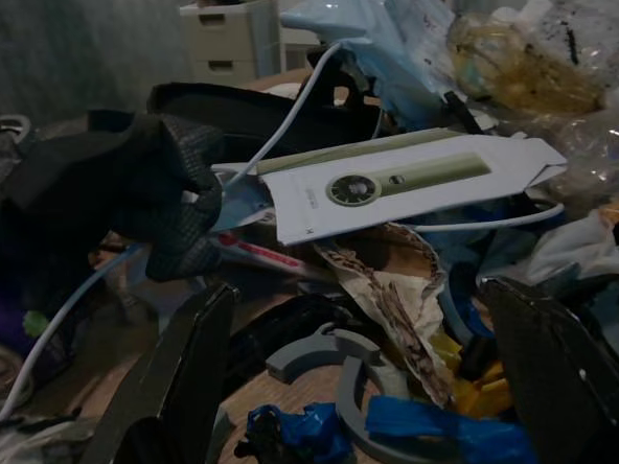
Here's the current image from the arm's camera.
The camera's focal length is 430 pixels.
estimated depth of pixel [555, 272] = 18.6 centimetres
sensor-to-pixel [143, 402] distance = 6.5 centimetres
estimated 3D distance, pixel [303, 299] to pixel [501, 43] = 21.2 centimetres
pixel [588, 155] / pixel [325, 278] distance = 16.0 centimetres
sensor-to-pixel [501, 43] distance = 27.1 centimetres
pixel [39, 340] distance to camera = 18.2 centimetres
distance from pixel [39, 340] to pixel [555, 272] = 22.6 centimetres
